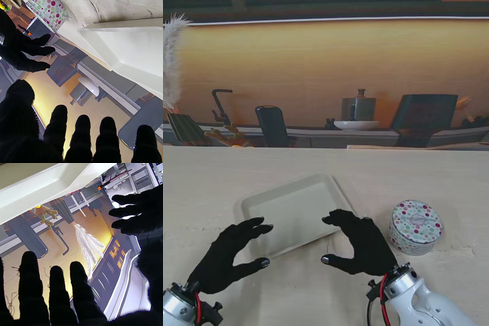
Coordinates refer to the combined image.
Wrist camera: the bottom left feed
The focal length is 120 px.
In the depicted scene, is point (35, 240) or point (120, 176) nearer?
point (35, 240)

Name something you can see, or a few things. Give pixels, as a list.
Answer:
- tray [8, 192]

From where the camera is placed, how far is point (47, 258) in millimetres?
568

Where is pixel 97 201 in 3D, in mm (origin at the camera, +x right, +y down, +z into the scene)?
(131, -368, 1101)

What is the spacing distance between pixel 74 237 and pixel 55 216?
0.162 m

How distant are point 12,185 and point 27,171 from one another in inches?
1.25

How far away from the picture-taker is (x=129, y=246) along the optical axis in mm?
1261

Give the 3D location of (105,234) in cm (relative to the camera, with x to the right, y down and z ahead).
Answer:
(19.0, -8.5, 104.9)

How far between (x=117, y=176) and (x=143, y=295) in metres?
1.013

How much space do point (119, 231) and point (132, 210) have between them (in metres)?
1.002

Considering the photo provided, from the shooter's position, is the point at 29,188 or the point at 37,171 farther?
the point at 29,188

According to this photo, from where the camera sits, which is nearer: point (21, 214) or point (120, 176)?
point (21, 214)

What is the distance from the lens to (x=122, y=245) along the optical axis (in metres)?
1.188

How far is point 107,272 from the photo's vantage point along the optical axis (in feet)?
2.825

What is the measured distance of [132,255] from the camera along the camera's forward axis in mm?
1247

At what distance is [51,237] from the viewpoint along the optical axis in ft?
2.061

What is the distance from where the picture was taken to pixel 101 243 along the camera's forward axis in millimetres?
947
